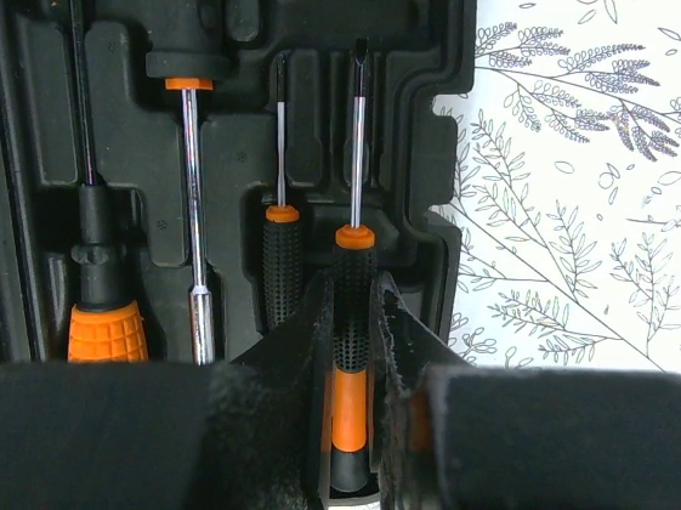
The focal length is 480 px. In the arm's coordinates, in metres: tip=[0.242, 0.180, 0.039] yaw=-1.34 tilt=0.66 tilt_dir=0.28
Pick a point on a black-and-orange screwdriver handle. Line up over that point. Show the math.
Black-and-orange screwdriver handle: at (355, 260)
Where the gripper would land: (357, 252)
Error right in the picture ≈ 0.002 m
Error up in the picture ≈ 0.012 m
Picture right, in the arm's axes = (cos(yaw), sin(yaw)) = (cos(-1.34), sin(-1.34)) = (0.229, -0.973)
Picture up, in the arm's axes = (-sin(yaw), cos(yaw)) = (0.973, 0.229)
Move = error right · picture right + error up · picture up = 0.002 · (0.229, -0.973) + 0.012 · (0.973, 0.229) = (0.012, 0.001) m
Target = tip + move = (0.242, 0.180) + (0.012, 0.001) = (0.254, 0.181) m
Length of the move = √(0.012² + 0.001²) = 0.012 m
Lined up to begin with (within 0.02 m)? 0.012 < 0.02, so yes
